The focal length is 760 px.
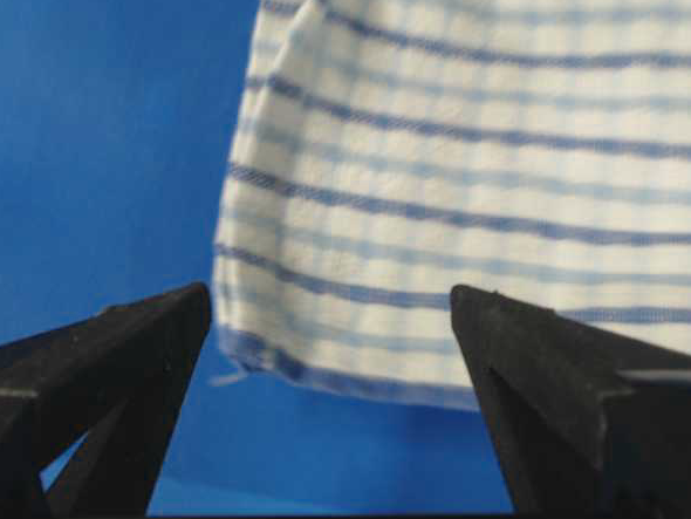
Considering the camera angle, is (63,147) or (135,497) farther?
(63,147)

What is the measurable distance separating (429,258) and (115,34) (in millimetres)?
126

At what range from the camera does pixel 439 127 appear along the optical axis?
0.222m

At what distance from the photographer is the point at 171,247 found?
9.05 inches

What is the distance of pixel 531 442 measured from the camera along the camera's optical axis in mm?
129

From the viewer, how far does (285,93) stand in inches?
8.28

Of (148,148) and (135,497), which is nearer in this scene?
(135,497)

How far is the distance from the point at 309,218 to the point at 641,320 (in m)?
0.094

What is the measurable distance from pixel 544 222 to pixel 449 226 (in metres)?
0.027

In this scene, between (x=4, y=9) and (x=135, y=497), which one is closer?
(x=135, y=497)

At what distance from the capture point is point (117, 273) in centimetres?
22.9

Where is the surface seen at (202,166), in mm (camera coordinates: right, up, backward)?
(-44, 29, -235)

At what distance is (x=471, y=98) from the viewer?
0.731ft

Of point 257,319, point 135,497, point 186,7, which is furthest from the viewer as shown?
point 186,7

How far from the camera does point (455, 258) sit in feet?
0.702

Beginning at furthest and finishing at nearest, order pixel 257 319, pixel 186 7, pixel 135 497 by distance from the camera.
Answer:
pixel 186 7 > pixel 257 319 > pixel 135 497

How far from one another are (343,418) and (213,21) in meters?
0.132

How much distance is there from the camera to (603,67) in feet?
0.716

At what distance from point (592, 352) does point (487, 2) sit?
15.2cm

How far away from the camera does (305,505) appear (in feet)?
0.693

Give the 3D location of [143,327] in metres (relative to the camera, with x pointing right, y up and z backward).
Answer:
(-0.032, -0.011, -0.119)

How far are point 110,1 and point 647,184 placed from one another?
0.177 metres

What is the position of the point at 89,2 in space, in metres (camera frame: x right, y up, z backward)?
(-0.084, 0.084, -0.250)
